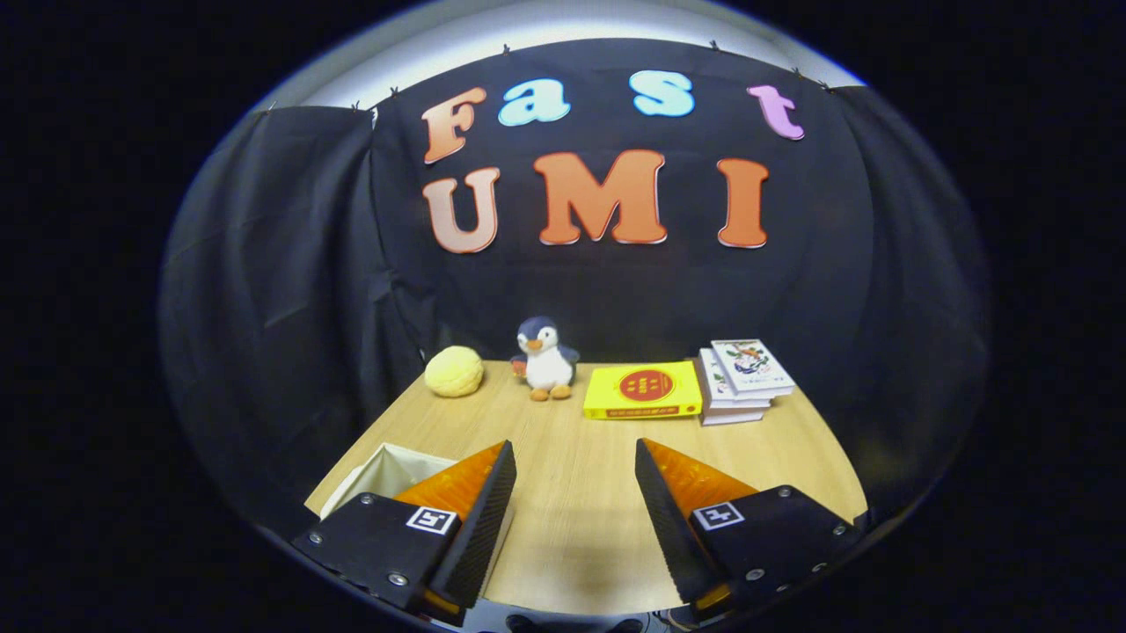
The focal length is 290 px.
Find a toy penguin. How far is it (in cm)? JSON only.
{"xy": [545, 363], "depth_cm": 70.6}
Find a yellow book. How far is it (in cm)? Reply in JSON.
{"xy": [635, 389], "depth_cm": 62.6}
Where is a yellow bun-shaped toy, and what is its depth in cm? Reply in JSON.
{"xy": [455, 367], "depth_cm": 70.2}
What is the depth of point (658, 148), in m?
0.649
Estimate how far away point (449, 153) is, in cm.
78.1
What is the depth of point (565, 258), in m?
0.866
